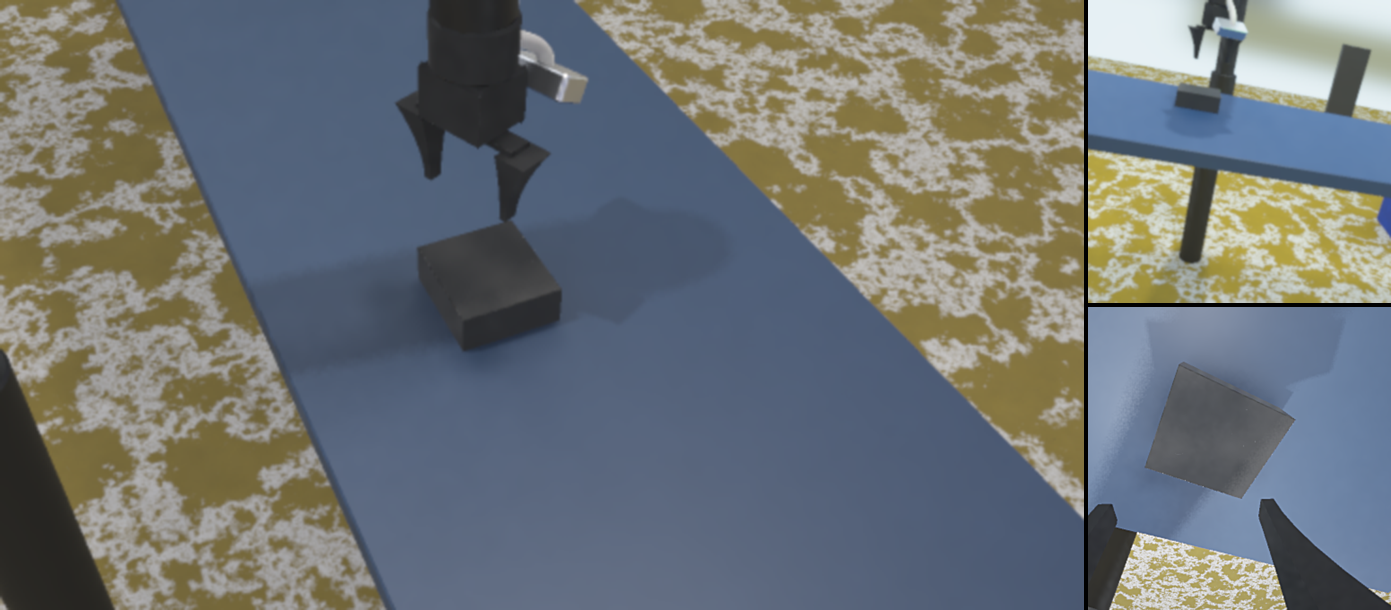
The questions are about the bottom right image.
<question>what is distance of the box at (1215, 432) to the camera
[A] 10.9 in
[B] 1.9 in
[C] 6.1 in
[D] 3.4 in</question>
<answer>C</answer>
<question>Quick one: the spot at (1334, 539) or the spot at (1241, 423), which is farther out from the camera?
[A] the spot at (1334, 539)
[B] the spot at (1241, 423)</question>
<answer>A</answer>
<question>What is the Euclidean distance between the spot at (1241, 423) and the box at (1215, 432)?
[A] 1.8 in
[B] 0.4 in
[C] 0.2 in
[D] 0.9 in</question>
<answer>D</answer>
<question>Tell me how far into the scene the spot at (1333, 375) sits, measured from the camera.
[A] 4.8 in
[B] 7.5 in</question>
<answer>B</answer>
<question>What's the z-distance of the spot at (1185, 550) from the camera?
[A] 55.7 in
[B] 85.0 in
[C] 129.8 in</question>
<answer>A</answer>
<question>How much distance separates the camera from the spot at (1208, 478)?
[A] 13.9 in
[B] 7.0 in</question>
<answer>B</answer>
